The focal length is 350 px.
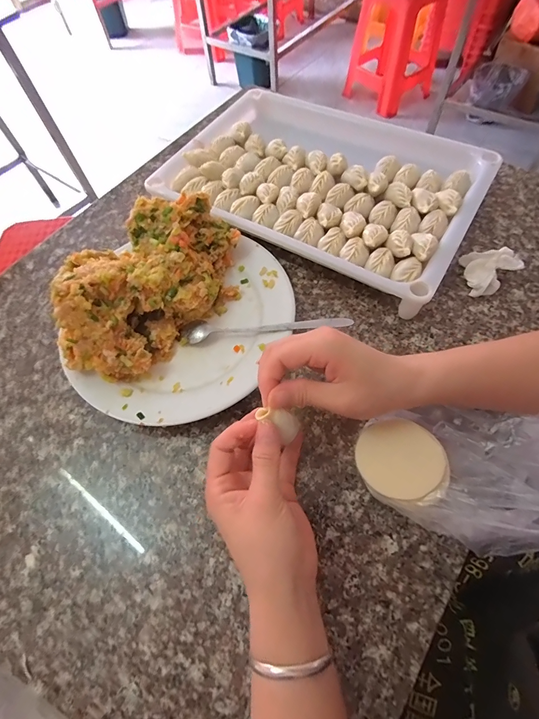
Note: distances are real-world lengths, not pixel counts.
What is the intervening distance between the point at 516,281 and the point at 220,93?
2.241 metres

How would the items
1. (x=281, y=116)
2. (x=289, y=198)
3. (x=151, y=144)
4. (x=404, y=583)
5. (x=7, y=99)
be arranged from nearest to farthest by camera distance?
(x=404, y=583) → (x=289, y=198) → (x=281, y=116) → (x=7, y=99) → (x=151, y=144)

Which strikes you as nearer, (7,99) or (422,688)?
(422,688)

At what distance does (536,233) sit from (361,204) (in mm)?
220

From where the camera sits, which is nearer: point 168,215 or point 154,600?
point 154,600

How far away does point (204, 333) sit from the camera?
36.8 centimetres

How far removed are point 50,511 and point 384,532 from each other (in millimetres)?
296

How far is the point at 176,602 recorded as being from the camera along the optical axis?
0.909 ft

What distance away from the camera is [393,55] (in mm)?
1687

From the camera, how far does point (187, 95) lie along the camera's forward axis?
2.069 meters

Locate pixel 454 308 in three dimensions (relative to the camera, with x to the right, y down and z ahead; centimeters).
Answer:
(20.5, -5.6, 38.5)

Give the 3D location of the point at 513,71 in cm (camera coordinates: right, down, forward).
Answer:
(111.0, -131.1, 158.2)

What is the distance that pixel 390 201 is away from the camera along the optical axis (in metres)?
0.417

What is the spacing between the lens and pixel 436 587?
0.271m

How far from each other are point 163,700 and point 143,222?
0.409m

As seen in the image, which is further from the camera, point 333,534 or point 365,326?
point 365,326

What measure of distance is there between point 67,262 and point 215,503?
27.6cm

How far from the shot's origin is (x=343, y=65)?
209.4 centimetres

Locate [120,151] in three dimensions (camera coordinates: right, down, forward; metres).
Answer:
(-0.871, -1.220, 2.037)

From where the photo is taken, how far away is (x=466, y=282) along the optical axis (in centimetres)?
39.8

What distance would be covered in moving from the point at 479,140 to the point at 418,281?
74.43 inches

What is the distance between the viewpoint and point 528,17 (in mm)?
1548

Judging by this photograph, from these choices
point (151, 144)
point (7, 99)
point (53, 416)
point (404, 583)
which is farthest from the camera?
point (151, 144)
